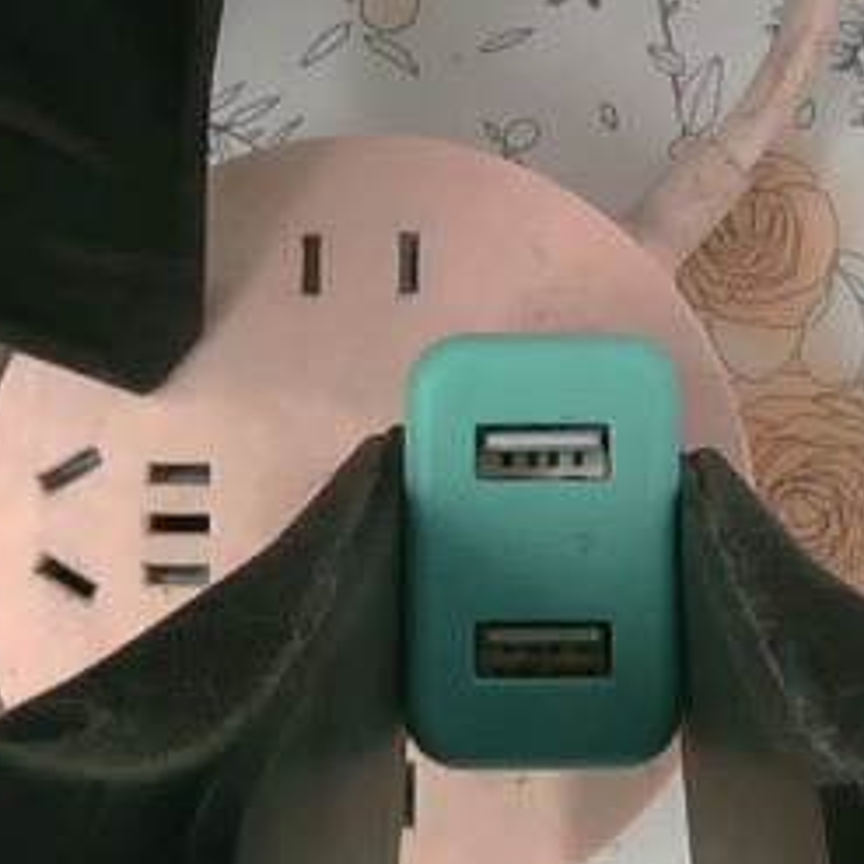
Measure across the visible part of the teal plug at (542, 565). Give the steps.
Physical span ~ 4.0 cm
Endpoints: (542, 334), (542, 767)
Apparent span = 767 - 334 = 433 px
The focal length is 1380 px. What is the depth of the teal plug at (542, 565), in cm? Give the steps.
Depth = focal length * physical span / apparent span = 1380 * 4.0 / 433 = 12.7 cm
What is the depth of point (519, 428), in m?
0.130
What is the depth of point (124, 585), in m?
0.176
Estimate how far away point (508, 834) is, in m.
0.173
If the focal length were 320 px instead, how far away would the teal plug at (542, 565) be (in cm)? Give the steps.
Depth = focal length * physical span / apparent span = 320 * 4.0 / 433 = 3.0 cm
